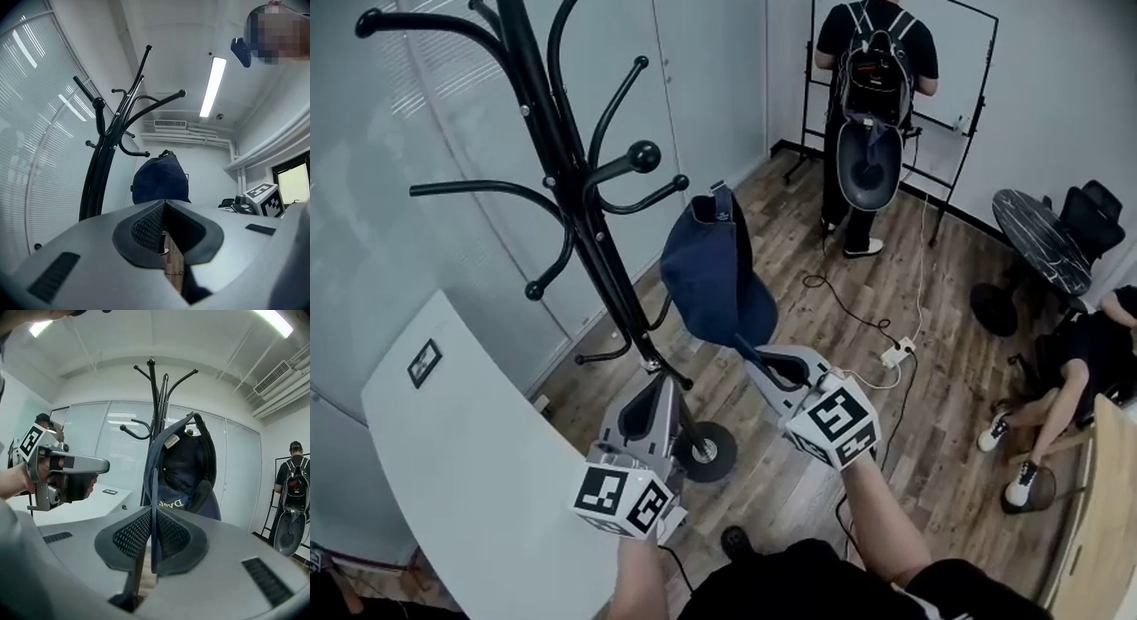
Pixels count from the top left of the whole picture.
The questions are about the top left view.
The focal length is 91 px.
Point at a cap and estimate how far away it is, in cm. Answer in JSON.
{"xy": [160, 178], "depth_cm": 16.2}
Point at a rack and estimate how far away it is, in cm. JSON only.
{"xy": [103, 159], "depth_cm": 18.4}
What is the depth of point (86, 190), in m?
0.144
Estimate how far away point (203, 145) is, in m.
2.720
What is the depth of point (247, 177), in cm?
192.7
